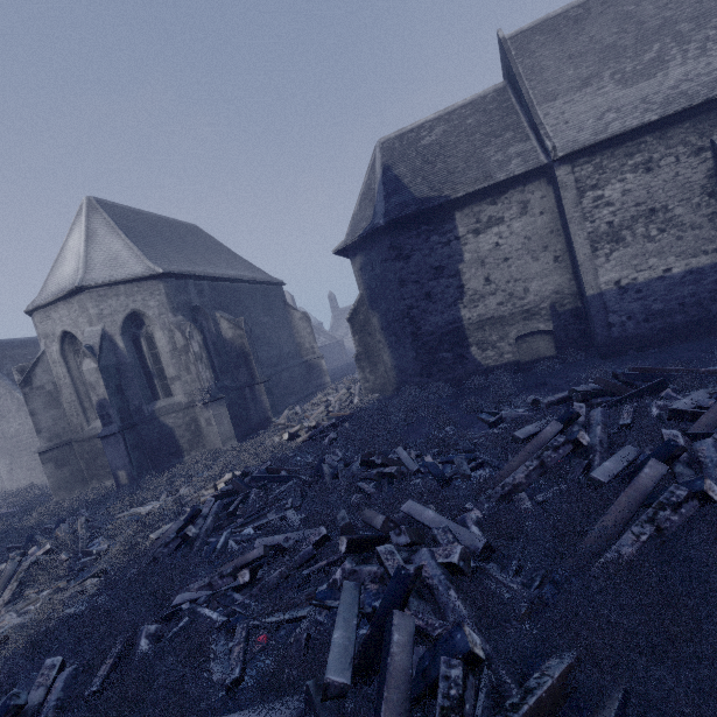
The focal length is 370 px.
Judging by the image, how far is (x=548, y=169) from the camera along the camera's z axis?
12975 mm

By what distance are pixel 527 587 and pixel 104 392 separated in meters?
13.7

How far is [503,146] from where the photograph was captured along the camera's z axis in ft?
45.5

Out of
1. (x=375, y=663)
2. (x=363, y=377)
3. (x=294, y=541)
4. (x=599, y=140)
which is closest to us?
(x=375, y=663)

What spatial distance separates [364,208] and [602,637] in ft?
54.0

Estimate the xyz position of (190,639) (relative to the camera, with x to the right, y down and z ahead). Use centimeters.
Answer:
(-204, 341, 457)

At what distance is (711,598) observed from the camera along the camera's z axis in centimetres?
303

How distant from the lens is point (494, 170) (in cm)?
1334

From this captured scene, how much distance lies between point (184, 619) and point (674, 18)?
833 inches

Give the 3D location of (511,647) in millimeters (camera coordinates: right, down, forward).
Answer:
(1314, 2488, 3260)

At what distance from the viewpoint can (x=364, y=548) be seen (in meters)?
5.16

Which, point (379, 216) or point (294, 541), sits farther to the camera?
point (379, 216)

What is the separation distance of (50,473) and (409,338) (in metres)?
14.6

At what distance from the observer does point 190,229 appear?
21371mm

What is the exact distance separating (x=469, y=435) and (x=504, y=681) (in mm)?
6085

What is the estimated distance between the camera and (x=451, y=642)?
3.10 metres

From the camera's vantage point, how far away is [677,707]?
249 centimetres

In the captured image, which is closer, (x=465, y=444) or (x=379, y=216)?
(x=465, y=444)

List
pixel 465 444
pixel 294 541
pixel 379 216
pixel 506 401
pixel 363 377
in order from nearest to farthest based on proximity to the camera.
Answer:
pixel 294 541
pixel 465 444
pixel 506 401
pixel 379 216
pixel 363 377

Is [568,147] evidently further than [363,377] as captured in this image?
No

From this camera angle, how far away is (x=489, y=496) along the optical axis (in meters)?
5.88

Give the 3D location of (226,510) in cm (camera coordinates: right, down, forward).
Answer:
(-300, 344, 853)

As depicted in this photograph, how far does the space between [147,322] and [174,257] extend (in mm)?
3895
